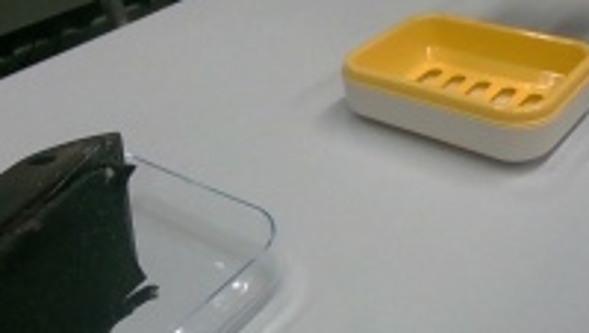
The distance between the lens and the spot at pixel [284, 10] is 0.555 m.
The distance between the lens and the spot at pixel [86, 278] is 0.082 m.
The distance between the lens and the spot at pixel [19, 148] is 0.423 m.
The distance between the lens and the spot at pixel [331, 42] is 0.482 m.
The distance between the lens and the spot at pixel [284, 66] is 0.462 m.
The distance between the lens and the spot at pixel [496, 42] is 0.376 m.
